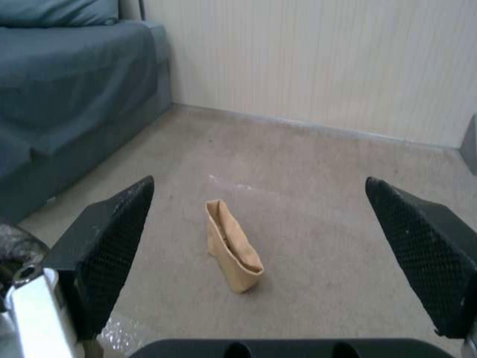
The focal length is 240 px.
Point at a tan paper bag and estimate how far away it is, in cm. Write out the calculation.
Location: (227, 242)
Edge pixels: (212, 254), (245, 234)
Size in pixels = sqrt((245 - 212)^2 + (254 - 234)^2) = 39 px
Real size ≈ 9.2 cm
Distance from the camera = focal length * real size / size in pixels = 240 * 9.2 / 39 = 56.6 cm
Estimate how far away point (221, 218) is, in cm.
58.2
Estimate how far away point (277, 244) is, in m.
0.615
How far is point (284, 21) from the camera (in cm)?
95.6
